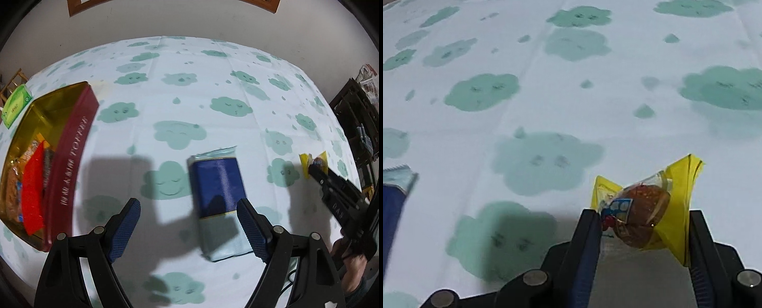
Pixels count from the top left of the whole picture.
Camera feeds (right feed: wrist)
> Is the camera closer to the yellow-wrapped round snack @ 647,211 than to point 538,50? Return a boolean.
True
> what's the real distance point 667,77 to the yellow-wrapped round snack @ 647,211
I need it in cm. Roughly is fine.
13
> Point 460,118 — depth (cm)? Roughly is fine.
23
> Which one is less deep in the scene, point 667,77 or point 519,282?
point 519,282
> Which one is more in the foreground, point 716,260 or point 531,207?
point 716,260
